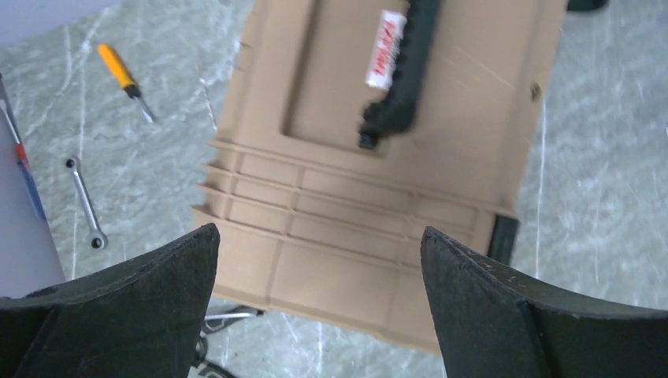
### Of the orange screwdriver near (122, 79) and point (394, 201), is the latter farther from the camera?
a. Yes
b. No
b

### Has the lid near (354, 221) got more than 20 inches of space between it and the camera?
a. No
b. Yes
a

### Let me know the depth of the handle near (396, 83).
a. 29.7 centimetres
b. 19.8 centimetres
b

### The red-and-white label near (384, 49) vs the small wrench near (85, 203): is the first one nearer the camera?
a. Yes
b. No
a

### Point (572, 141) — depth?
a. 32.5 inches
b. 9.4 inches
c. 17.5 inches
c

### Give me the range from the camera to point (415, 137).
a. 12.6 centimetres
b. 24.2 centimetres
b

